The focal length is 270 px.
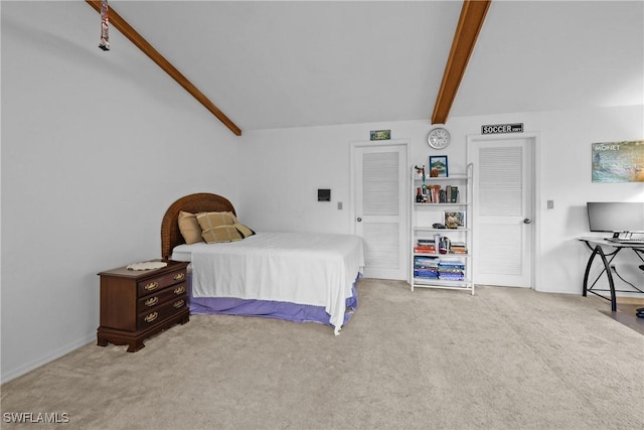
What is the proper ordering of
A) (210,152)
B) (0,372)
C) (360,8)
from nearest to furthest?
(0,372) < (360,8) < (210,152)

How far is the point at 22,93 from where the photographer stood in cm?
190

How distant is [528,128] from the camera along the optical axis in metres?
3.62

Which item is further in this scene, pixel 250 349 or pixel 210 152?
pixel 210 152

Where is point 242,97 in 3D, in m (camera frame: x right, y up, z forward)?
(-1.10, 1.61, 3.73)

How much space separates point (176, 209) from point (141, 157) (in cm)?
70

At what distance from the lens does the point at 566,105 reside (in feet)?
11.3

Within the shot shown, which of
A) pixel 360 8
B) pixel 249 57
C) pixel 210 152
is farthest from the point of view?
pixel 210 152

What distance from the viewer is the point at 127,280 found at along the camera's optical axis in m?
2.18

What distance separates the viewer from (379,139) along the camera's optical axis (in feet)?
13.5

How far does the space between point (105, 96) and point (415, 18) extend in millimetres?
2886

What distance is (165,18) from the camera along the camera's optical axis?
8.53ft

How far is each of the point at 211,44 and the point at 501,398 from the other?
3857 mm

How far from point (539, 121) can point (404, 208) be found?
206cm

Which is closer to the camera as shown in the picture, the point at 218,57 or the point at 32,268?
the point at 32,268

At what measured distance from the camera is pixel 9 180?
6.01ft

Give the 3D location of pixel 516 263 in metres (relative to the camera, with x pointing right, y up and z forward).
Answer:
(2.71, -0.67, 3.79)

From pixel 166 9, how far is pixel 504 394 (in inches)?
158

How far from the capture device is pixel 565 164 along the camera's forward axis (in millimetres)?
3523

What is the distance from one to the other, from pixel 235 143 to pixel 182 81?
140 centimetres

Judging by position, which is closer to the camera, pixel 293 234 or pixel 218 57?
pixel 218 57

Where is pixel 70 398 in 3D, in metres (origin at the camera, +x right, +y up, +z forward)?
(-1.50, -1.09, 1.62)

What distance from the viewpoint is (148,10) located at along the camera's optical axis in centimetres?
252
